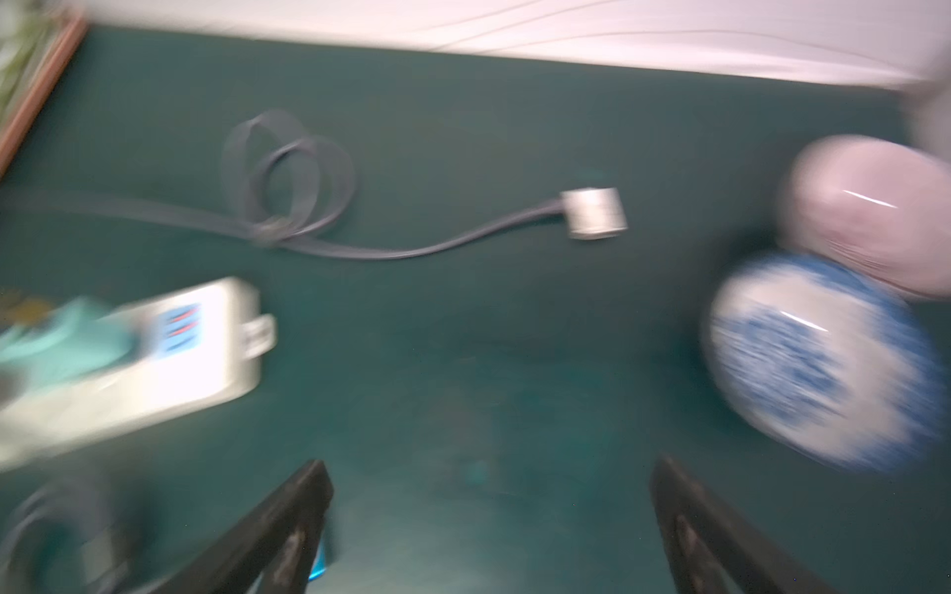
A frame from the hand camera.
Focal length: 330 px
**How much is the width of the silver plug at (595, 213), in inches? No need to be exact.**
I'd put it at 2 inches.

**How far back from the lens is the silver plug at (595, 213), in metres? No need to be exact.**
Somewhere near 0.30 metres.

